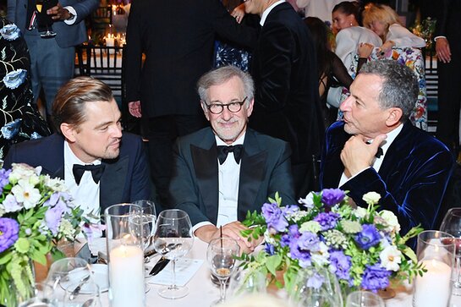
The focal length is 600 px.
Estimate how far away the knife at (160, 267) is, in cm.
188.4
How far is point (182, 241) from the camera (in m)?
1.82
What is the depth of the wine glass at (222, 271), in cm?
165.7
